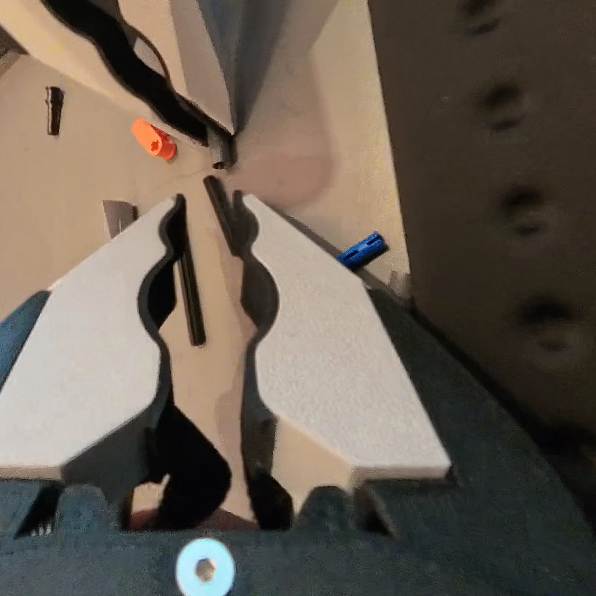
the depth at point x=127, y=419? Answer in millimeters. 68 mm
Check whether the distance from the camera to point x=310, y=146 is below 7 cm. No
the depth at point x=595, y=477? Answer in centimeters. 9.4 cm
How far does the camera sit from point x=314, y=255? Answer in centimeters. 10.7 cm
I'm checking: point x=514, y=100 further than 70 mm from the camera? Yes
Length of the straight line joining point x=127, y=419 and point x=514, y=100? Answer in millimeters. 94 mm
